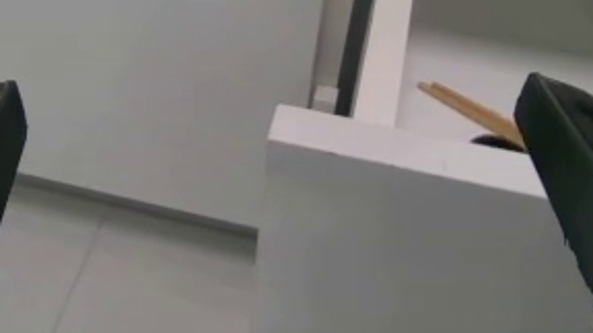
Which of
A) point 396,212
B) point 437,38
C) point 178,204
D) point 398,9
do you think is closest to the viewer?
point 396,212

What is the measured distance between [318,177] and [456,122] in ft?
0.915

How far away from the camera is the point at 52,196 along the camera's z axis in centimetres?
84.3

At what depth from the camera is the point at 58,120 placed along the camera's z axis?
2.091 feet

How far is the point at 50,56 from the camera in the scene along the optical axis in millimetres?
568

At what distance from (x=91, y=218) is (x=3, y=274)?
123mm

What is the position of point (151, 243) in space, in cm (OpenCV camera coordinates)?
(-17.9, 9.4, 81.8)

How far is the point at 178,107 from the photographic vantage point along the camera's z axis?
595 mm

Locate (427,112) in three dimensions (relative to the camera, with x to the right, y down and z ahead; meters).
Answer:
(0.094, -0.041, 0.510)

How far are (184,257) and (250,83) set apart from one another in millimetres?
327

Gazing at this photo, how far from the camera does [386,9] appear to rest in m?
0.353

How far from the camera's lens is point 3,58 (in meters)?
0.580

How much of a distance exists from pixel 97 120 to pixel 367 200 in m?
0.434

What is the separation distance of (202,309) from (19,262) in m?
0.229

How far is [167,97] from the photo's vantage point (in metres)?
0.587

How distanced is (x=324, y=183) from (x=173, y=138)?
1.312 ft

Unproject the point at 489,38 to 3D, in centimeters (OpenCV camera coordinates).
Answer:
(15.3, -10.4, 56.0)

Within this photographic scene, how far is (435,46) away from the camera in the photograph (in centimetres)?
54.7

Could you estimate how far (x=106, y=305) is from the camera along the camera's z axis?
2.524ft

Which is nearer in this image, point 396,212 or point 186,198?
point 396,212

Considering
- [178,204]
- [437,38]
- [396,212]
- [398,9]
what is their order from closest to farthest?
[396,212]
[398,9]
[437,38]
[178,204]

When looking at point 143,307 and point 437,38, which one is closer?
point 437,38

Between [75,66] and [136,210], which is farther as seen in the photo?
[136,210]
